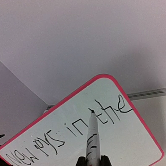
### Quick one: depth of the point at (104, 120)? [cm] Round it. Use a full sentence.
The point at (104, 120) lies at roughly 26 centimeters from the camera.

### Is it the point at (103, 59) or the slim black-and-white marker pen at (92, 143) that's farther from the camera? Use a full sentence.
Of the point at (103, 59) and the slim black-and-white marker pen at (92, 143), the more distant from the viewpoint is the point at (103, 59).

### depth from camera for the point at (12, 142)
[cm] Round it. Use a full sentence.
From where the picture was taken, the point at (12, 142) is about 29 centimeters away.

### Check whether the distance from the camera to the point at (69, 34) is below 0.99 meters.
Yes.

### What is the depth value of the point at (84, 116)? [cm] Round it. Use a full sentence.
Seen from the camera, the point at (84, 116) lies at a depth of 26 centimeters.

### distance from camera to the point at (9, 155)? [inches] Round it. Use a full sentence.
The depth of the point at (9, 155) is 12 inches.

